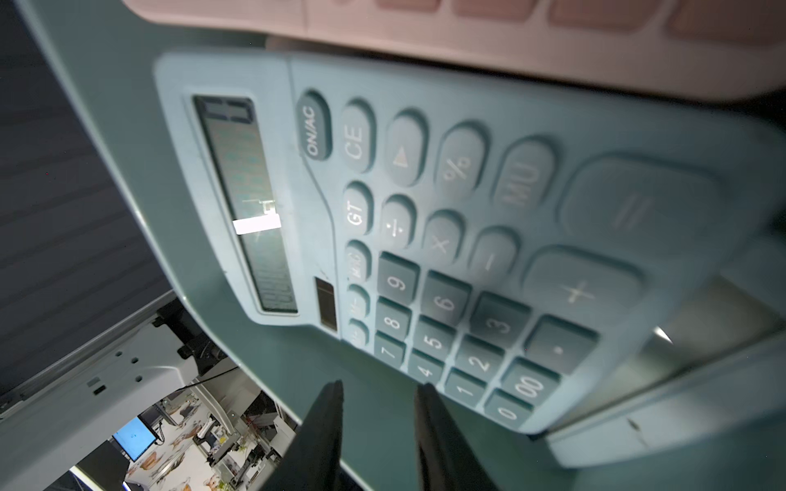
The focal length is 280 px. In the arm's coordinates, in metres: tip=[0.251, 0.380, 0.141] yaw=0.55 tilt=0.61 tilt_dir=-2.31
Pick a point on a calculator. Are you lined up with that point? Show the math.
Calculator: at (484, 224)
Going straight down, the gripper lands at: (414, 346)
Gap right in the image ≈ 0.015 m
Gap up in the image ≈ 0.057 m
Image right, in the arm's axes = (cos(yaw), sin(yaw)) = (cos(0.55), sin(0.55)) = (0.853, 0.523)
Image up, in the arm's axes = (-sin(yaw), cos(yaw)) = (-0.523, 0.853)
Move = gap right × image right + gap up × image up = 0.015 × (0.853, 0.523) + 0.057 × (-0.523, 0.853) = (-0.017, 0.056) m
Goal = tip + move = (0.251, 0.380) + (-0.017, 0.056) = (0.234, 0.436) m
Length of the move = √((-0.017)² + 0.056²) = 0.059 m
Lined up (within 0.02 m)? 0.059 ≥ 0.02, so no
